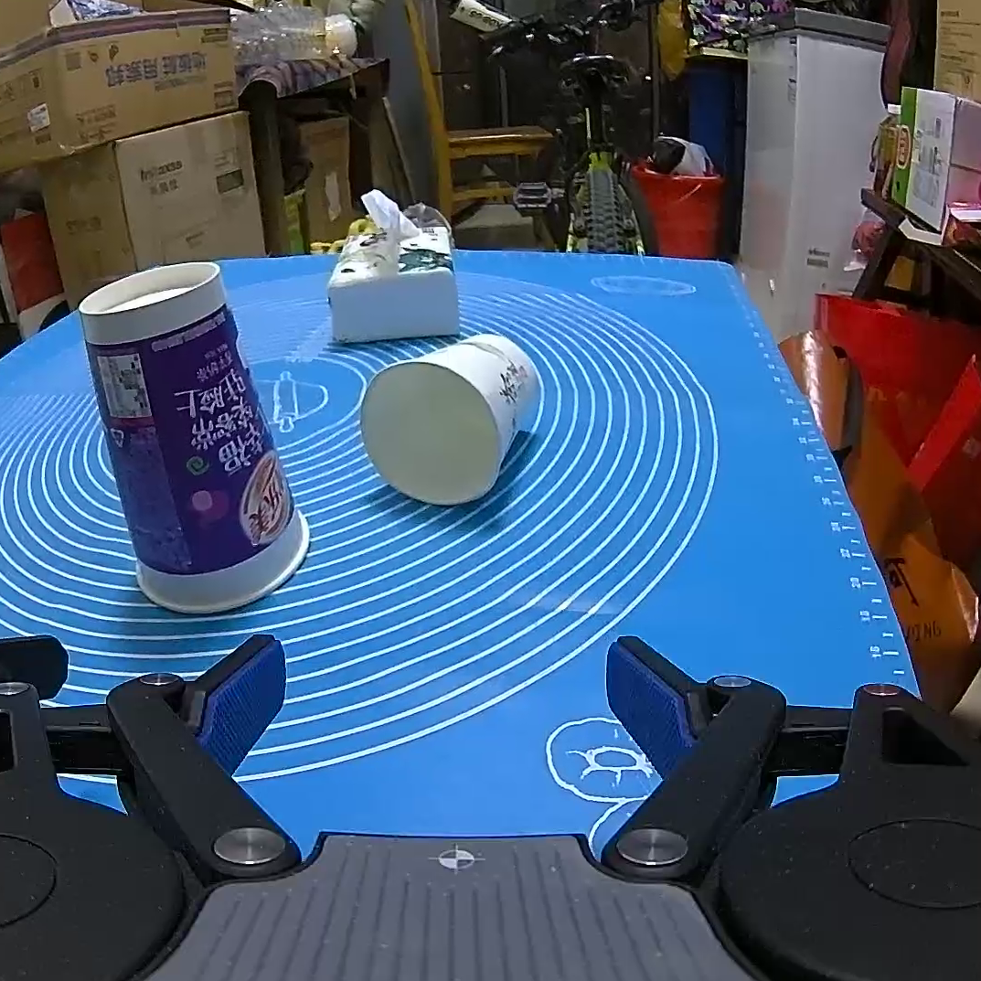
What's the minimum gripper opening that fits around the tissue box near <384, 292> (centimetres)? No need to be exact.
Answer:
9cm
Which is nearer to us in this shot, the white paper cup near <440, 420> or the tissue box near <384, 292>?
Answer:
The white paper cup is closer to the camera.
The white paper cup near <440, 420> to the tissue box near <384, 292>, how far (centimetres)? No need to be exact.
Answer:
Roughly 20cm in a straight line.
